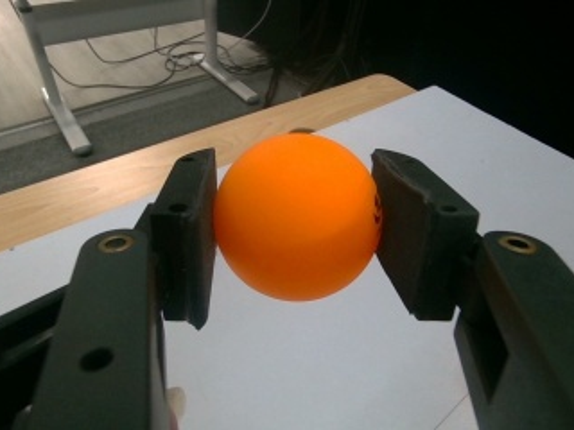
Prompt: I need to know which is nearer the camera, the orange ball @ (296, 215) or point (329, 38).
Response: orange ball @ (296, 215)

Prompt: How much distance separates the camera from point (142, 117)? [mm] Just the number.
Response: 1696

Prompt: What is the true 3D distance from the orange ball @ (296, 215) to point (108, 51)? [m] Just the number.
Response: 2.428

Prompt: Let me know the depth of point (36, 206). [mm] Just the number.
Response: 382

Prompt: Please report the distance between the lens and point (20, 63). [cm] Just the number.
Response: 191.6

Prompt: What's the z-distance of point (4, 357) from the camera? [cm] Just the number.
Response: 6.3

